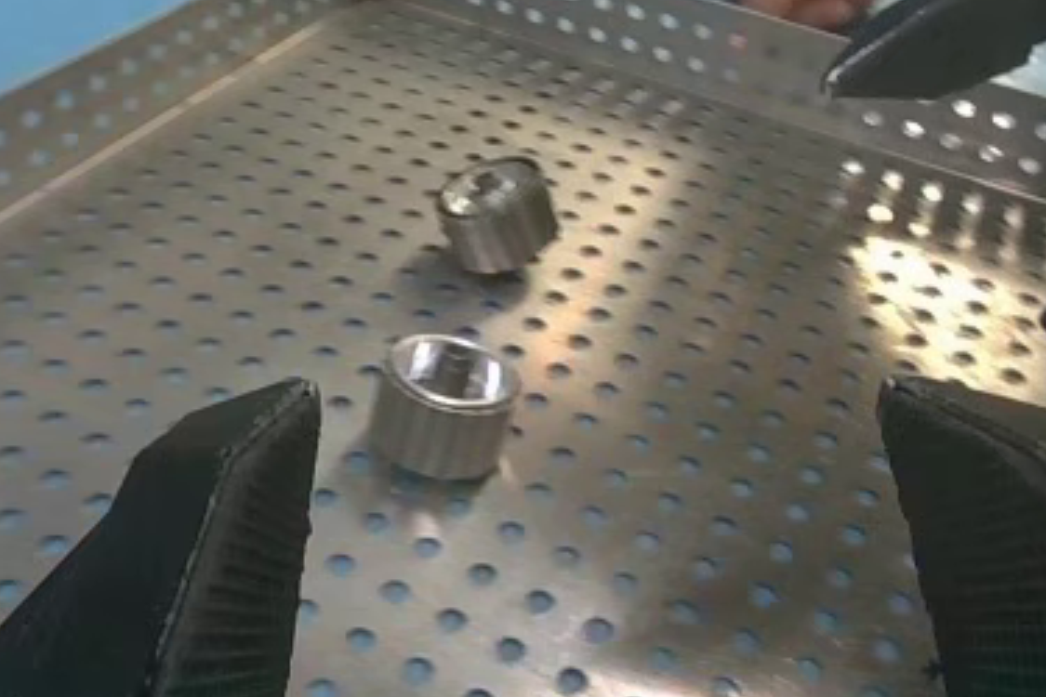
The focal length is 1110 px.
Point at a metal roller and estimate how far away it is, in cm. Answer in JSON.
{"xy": [444, 397], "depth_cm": 25.9}
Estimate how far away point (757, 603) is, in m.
0.25
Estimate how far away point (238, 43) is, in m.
0.42
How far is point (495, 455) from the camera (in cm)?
26.5
